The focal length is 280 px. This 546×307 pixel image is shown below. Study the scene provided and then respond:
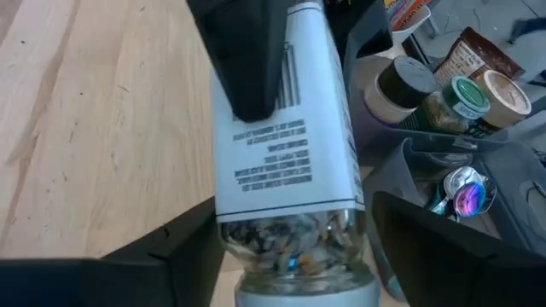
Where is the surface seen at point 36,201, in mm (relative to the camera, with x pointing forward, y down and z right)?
(197, 34, -173)

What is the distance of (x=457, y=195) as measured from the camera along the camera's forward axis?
315mm

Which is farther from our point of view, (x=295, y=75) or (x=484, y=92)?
(x=484, y=92)

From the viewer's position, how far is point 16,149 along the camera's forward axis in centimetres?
21.0

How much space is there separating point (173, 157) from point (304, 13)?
0.201 m

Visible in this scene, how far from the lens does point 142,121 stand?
25.8 cm

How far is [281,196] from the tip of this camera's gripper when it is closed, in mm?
36

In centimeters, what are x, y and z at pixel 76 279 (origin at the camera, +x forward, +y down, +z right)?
(3.5, 1.6, -2.5)

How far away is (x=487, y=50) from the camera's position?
31.2 cm

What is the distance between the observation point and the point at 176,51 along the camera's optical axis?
0.318 meters

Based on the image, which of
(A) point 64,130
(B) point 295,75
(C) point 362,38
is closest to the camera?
(B) point 295,75

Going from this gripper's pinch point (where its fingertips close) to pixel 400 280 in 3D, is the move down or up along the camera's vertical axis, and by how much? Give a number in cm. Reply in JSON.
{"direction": "down", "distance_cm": 2.1}

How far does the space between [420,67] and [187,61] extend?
0.243m

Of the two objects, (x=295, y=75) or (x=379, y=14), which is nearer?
(x=295, y=75)

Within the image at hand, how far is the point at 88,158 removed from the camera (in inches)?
8.84

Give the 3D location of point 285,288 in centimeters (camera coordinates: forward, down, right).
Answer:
(7.2, 3.5, 0.3)

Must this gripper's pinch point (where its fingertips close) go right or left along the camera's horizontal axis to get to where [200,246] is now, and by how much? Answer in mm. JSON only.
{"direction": "left", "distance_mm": 31}

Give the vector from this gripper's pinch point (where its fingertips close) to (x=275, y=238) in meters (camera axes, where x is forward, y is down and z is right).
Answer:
(-0.035, 0.004, -0.011)

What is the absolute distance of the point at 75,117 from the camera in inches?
9.40

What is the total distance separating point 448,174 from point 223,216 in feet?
1.102

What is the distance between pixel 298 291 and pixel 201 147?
0.700ft

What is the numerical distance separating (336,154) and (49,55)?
31.4 centimetres

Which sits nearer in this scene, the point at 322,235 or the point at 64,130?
the point at 322,235

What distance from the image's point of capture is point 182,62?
312mm

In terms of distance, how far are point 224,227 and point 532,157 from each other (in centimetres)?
38.9

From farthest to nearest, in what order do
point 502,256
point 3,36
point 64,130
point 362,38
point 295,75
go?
point 3,36 > point 64,130 > point 362,38 > point 295,75 > point 502,256

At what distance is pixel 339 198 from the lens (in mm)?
72
